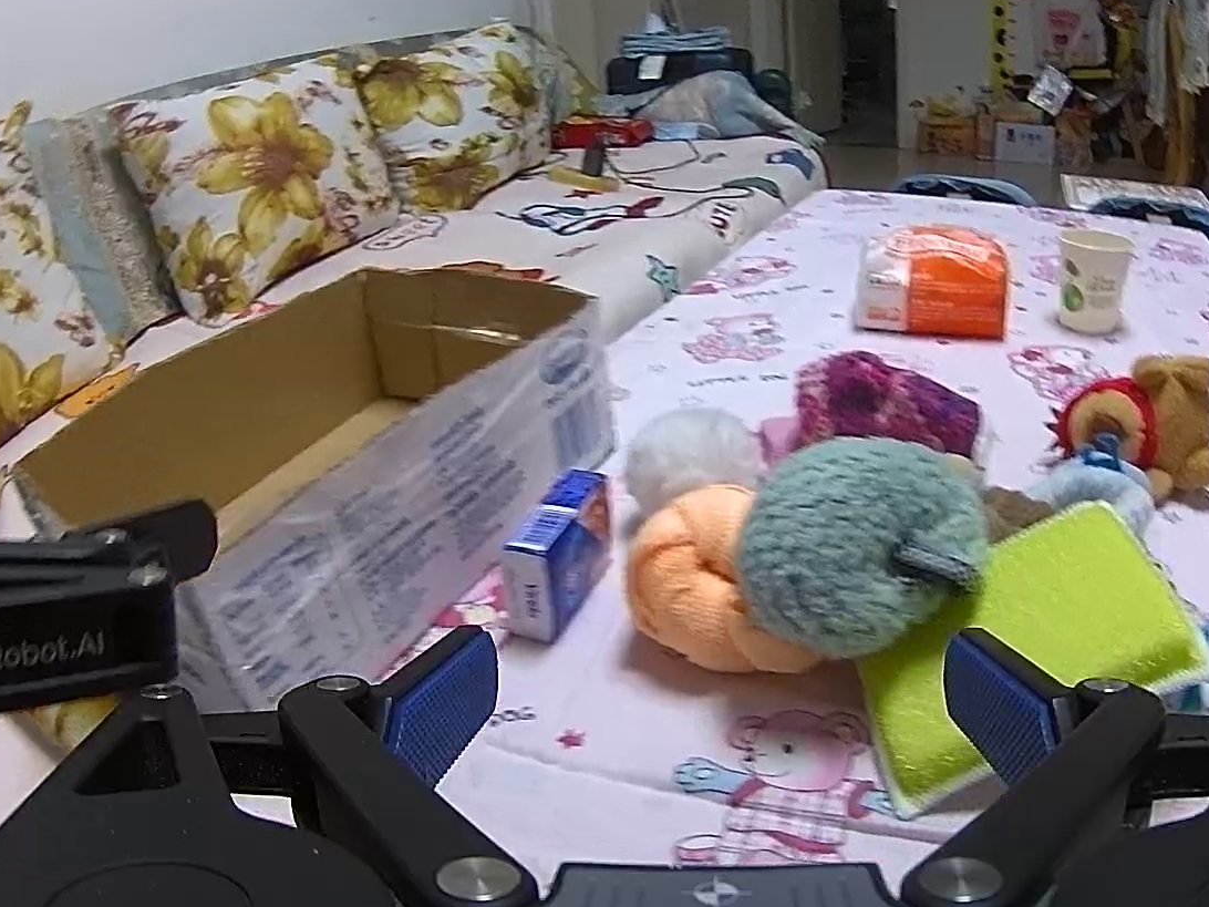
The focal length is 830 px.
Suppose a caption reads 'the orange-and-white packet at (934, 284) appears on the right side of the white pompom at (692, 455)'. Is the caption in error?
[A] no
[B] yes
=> [A]
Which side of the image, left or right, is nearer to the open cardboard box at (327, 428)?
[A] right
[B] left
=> [B]
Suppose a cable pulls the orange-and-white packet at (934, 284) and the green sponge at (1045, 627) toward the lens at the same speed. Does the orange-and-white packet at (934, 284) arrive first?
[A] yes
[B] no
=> [B]
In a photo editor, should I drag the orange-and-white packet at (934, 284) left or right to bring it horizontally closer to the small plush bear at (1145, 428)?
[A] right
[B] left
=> [A]
